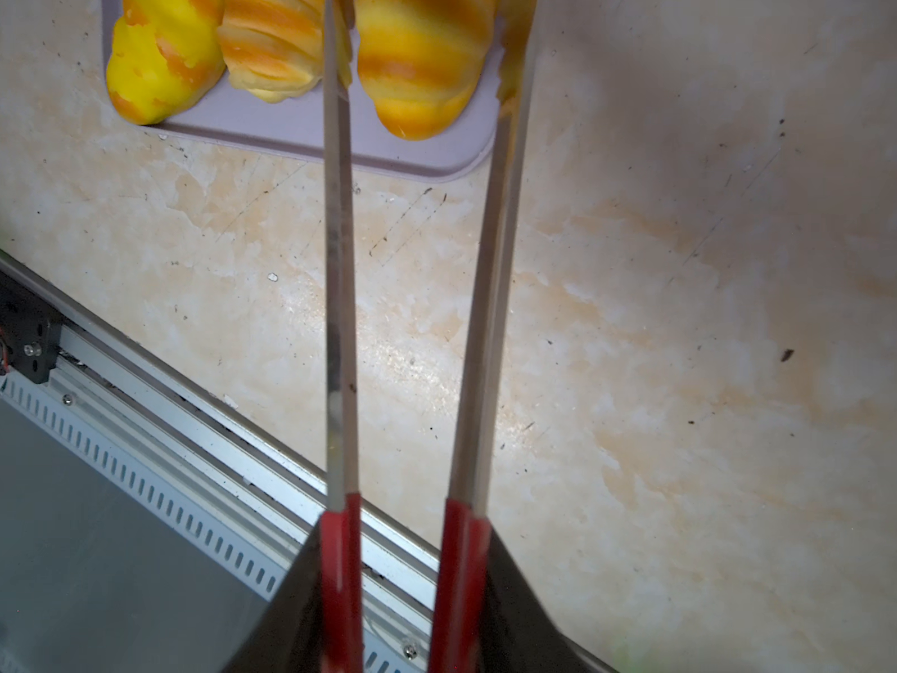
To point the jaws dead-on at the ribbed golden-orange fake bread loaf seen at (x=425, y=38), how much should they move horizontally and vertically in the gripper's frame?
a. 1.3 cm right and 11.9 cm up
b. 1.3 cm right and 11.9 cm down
a.
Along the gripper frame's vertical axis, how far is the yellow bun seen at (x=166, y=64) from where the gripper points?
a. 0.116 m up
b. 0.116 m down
a.
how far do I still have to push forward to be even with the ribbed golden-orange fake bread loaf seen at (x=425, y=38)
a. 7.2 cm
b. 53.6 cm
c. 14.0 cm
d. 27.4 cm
c.
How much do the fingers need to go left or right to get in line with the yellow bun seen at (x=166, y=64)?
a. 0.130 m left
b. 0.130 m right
a.
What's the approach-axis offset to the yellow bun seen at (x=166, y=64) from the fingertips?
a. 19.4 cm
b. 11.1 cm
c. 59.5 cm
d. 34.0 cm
a.
